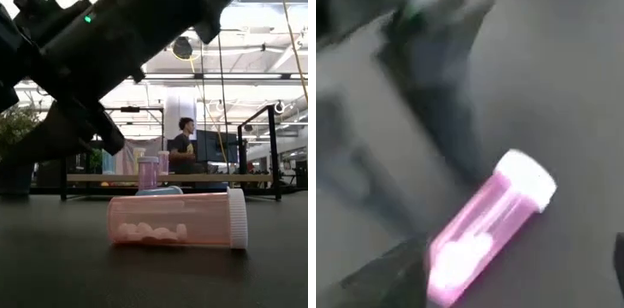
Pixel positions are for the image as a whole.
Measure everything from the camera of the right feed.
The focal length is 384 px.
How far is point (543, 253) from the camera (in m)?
0.159
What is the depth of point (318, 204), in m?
0.208
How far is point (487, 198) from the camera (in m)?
0.161
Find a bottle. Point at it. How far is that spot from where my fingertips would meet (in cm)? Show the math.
Where the fingertips would meet: at (521, 247), depth ≈ 10.9 cm
Bottle: at (489, 220), depth ≈ 15.9 cm
Ahead = object depth - fingertip depth = 15.9 - 10.9 = 5.0 cm
Right of the fingertips ≈ -0.9 cm
Down from the fingertips ≈ -0.2 cm
Distance = sqrt(ahead^2 + right^2 + down^2) = sqrt(5.0^2 + (-0.9)^2 + (-0.2)^2) = 5.1 cm
